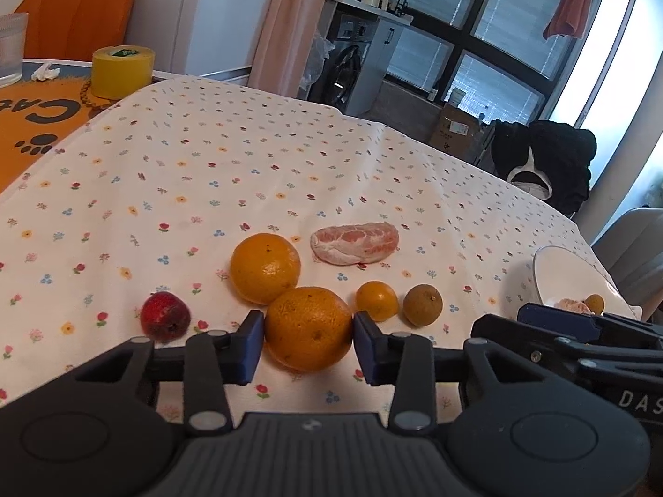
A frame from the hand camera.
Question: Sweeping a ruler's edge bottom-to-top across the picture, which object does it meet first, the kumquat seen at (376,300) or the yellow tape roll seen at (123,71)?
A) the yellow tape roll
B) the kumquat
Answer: B) the kumquat

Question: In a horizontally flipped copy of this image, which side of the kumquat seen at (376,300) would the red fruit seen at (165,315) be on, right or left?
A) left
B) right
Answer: B) right

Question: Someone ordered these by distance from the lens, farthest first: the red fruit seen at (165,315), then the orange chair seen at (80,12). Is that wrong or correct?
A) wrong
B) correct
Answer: A) wrong

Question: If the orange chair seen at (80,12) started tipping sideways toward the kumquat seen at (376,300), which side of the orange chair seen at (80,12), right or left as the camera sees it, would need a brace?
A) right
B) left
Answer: A) right

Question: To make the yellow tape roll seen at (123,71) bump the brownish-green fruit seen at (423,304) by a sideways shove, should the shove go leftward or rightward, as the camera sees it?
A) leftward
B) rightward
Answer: B) rightward

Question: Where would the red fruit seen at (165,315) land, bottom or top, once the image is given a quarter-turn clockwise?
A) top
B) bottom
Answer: A) top

